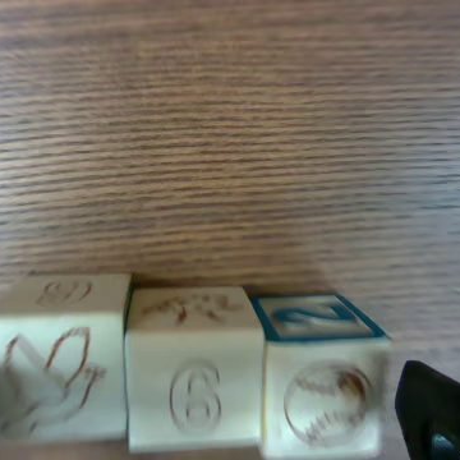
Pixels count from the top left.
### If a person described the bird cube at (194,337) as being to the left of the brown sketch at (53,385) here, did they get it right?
no

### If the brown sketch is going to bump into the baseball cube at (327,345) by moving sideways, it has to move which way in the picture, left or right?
right

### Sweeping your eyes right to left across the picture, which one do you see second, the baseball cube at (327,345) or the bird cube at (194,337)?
the bird cube

